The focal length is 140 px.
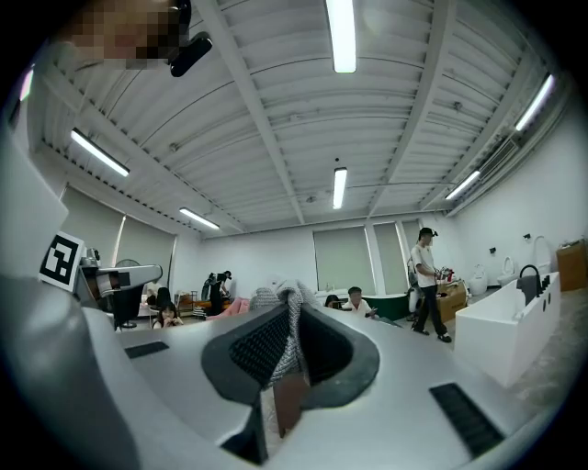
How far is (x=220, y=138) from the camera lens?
4.806 feet

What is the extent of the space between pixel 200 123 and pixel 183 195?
1.78 metres

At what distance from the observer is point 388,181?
222.3 cm

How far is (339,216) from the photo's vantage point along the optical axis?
12.256 feet

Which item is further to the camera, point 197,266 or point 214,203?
point 197,266

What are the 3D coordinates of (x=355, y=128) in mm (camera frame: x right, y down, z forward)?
(766, -1404, 1444)

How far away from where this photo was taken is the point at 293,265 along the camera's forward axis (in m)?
3.78

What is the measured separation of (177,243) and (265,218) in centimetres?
294.3

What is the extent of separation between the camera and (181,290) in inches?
135.40

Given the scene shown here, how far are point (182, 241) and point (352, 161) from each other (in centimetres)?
510.1

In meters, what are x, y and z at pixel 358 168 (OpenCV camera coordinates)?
(1.105, -1.197, 2.172)

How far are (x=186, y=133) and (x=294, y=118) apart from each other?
1406mm

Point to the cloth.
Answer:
(294, 315)

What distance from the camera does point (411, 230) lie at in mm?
3502

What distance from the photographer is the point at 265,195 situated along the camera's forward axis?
2828 mm

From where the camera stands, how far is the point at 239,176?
7.314 ft

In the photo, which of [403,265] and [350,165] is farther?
[403,265]

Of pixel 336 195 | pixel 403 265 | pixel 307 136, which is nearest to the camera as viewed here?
pixel 307 136
